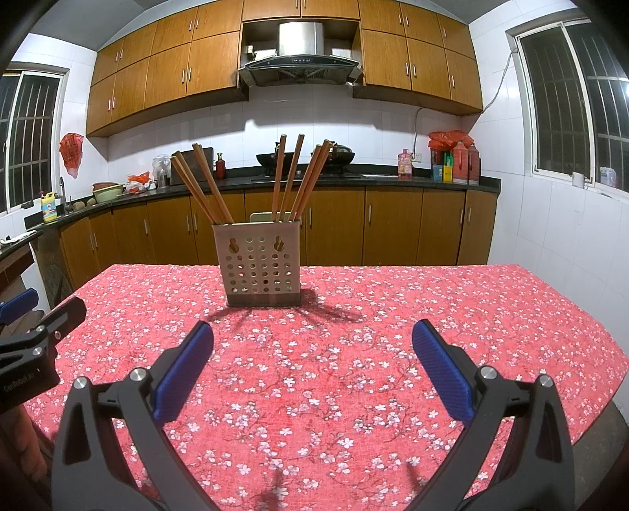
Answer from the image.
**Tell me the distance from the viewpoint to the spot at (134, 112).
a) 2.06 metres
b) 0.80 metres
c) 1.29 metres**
c)

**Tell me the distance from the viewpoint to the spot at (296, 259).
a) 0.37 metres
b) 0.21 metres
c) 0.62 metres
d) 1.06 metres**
a)

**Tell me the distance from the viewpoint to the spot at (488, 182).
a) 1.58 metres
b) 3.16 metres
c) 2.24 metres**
a)

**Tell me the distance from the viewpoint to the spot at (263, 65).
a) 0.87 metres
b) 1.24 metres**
b)

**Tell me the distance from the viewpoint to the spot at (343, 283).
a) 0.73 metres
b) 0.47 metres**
b)

